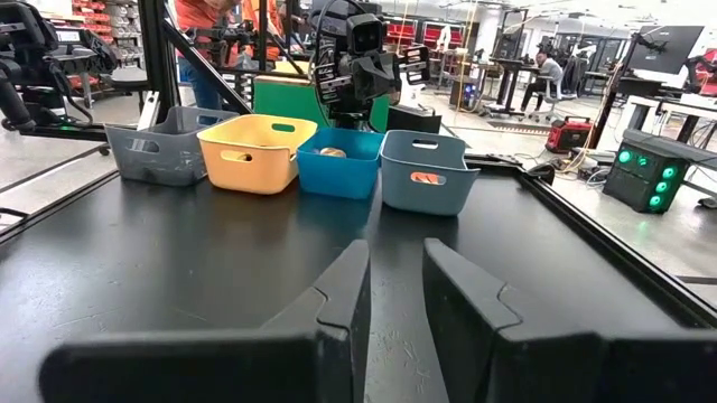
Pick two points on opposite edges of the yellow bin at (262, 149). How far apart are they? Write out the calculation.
Real span ≈ 13.5 cm
Edges: (200, 146), (295, 158)
Span in pixels = √((295 − 200)² + (158 − 146)²) = 96 px
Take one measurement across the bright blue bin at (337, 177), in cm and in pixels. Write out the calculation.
Real span ≈ 12.0 cm
Edges: (298, 156), (378, 168)
Span in pixels = √((378 − 298)² + (168 − 156)²) = 81 px
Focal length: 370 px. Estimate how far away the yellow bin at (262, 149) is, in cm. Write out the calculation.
Distance from the camera = focal length × real span ÷ span in pixels = 370 × 13.5 ÷ 96 = 52.0 cm
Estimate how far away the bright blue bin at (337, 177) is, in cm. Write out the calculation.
Distance from the camera = focal length × real span ÷ span in pixels = 370 × 12.0 ÷ 81 = 54.8 cm
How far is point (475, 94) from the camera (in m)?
4.64
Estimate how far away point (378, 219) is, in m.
0.51
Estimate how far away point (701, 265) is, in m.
2.18
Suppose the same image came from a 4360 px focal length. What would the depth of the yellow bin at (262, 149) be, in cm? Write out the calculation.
Distance from the camera = focal length × real span ÷ span in pixels = 4360 × 13.5 ÷ 96 = 613.1 cm
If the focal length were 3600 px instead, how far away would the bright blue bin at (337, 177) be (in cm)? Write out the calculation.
Distance from the camera = focal length × real span ÷ span in pixels = 3600 × 12.0 ÷ 81 = 533.3 cm
